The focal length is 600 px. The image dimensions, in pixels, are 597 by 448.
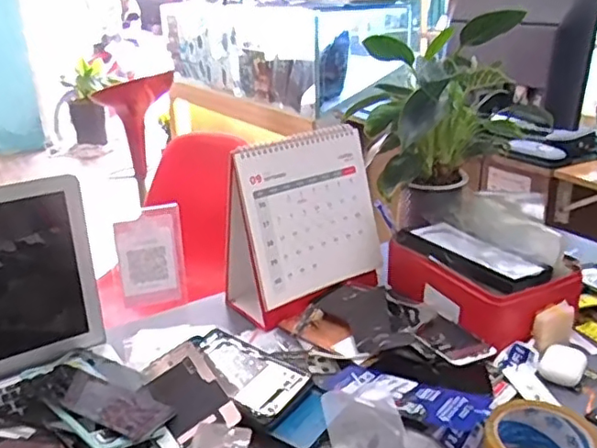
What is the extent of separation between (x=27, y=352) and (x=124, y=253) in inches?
6.64

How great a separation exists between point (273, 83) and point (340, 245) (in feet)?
5.985

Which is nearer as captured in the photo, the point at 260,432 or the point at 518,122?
the point at 260,432

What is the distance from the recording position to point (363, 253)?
2.794 ft

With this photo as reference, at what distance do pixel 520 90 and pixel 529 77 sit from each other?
65 mm

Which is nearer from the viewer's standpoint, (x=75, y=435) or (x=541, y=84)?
(x=75, y=435)

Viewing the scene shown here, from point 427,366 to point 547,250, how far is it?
0.764 feet

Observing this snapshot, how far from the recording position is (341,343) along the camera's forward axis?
700mm

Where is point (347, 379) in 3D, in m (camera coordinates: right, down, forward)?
(0.051, 0.164, 0.633)

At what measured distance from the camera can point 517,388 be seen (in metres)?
0.645

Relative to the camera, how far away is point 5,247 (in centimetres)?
105.6

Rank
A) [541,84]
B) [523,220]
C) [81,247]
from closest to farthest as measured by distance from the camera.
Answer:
[81,247] → [523,220] → [541,84]

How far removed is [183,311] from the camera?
0.827 meters

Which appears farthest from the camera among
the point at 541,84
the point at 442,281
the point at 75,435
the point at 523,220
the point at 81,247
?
the point at 541,84

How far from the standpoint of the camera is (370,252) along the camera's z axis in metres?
0.859

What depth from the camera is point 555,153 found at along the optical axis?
4.962 ft

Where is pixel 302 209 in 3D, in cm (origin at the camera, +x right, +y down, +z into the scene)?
(0.5, -1.9, 79.3)

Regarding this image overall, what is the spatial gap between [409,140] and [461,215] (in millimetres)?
162

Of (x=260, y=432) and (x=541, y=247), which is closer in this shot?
(x=260, y=432)

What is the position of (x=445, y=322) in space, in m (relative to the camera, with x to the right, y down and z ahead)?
(0.182, 0.122, 0.742)

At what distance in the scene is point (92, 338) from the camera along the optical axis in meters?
0.727

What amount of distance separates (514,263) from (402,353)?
0.216 metres

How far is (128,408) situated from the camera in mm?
601
